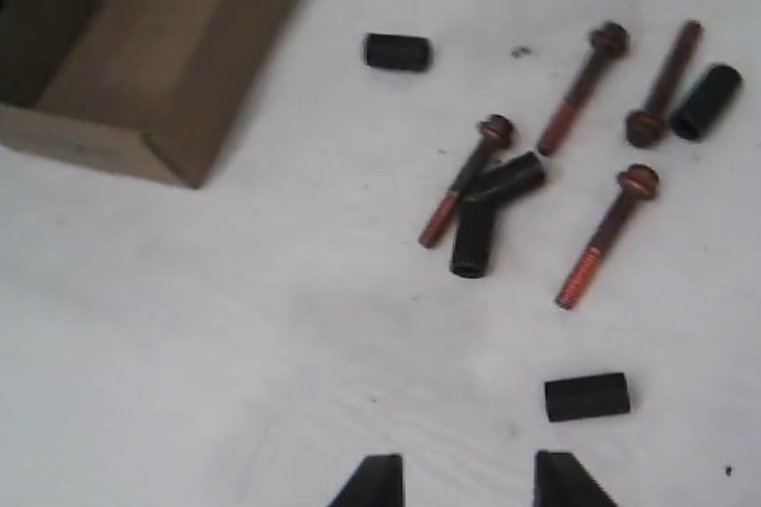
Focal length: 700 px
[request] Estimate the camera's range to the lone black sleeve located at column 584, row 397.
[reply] Roughly 29.4 cm.
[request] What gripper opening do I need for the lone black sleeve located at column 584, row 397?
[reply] Approximately 1.8 cm.
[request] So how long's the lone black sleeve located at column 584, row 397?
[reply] About 3.4 cm.
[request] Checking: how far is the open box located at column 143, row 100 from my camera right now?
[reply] Estimated at 42.5 cm.
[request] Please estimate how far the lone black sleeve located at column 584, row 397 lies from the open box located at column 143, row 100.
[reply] It's about 31.8 cm.
